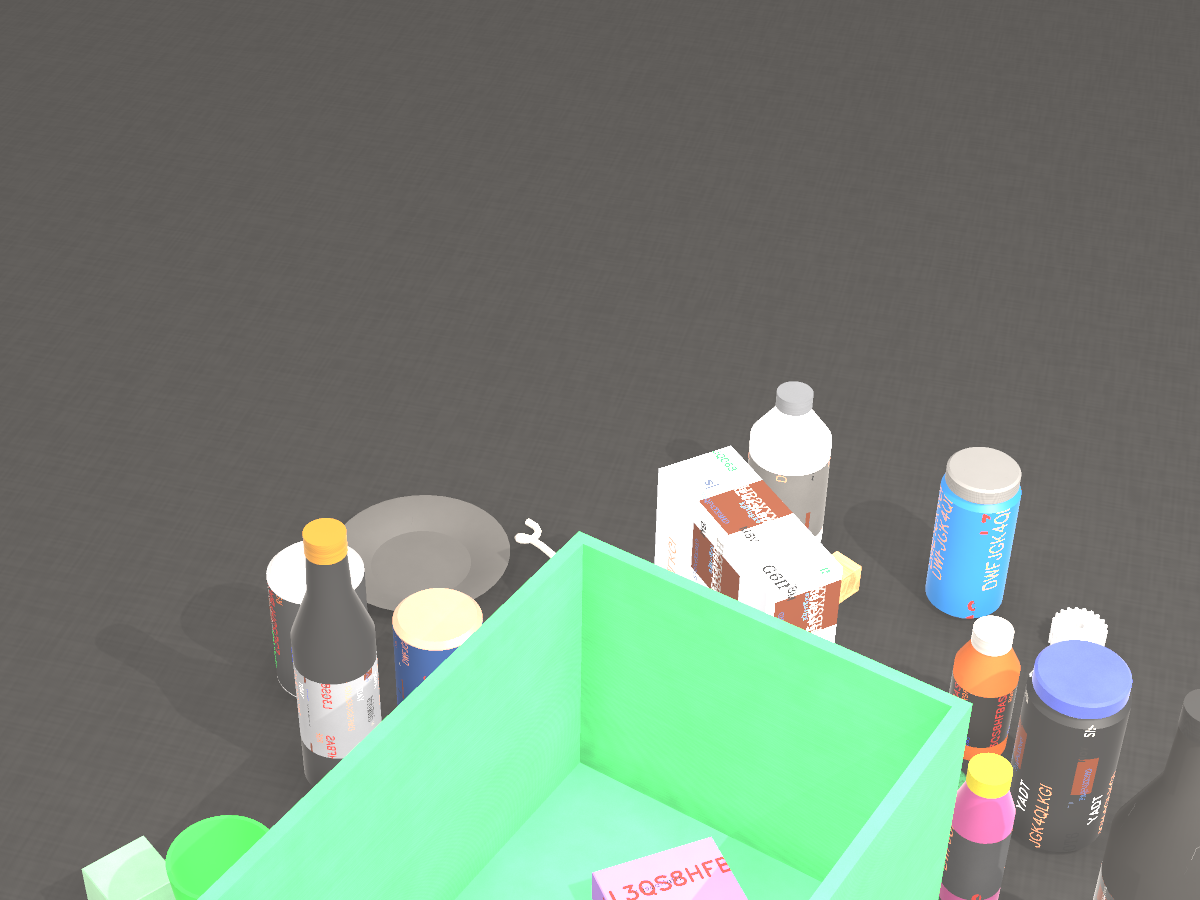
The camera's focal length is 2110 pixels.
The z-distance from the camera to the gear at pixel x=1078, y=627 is 1.7 metres.
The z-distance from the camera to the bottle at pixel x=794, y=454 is 1.7 metres.
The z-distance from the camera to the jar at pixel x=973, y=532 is 1.7 metres.
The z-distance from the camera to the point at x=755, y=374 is 2.0 metres.
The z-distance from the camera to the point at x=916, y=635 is 1.7 metres.
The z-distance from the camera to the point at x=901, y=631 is 1.7 metres.
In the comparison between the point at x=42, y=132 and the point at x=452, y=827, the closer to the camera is the point at x=452, y=827.
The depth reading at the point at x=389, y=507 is 1.8 metres.
